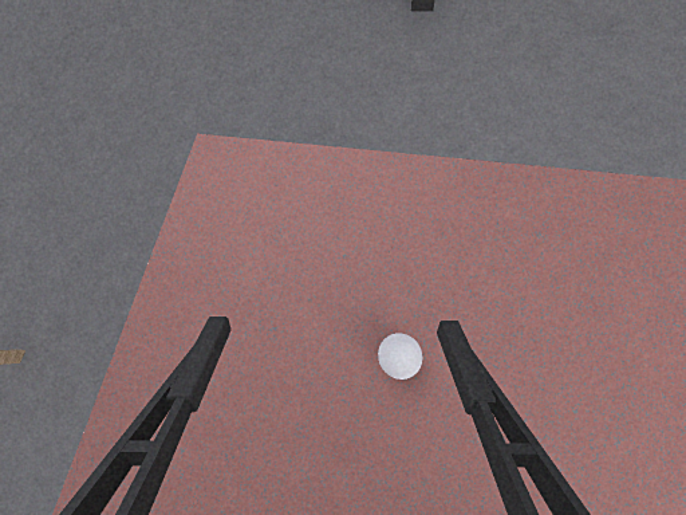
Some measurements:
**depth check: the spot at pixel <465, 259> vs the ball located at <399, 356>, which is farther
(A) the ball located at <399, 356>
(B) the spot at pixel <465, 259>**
(B) the spot at pixel <465, 259>

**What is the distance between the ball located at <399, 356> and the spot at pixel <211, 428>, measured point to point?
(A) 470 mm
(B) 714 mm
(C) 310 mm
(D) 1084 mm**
(C) 310 mm

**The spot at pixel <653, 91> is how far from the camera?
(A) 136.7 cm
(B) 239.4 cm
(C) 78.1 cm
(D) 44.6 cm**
(A) 136.7 cm

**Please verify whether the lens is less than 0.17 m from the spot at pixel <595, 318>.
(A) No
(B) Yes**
(A) No

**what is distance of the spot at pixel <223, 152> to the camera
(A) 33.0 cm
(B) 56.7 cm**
(B) 56.7 cm

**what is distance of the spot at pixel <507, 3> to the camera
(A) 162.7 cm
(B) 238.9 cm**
(A) 162.7 cm

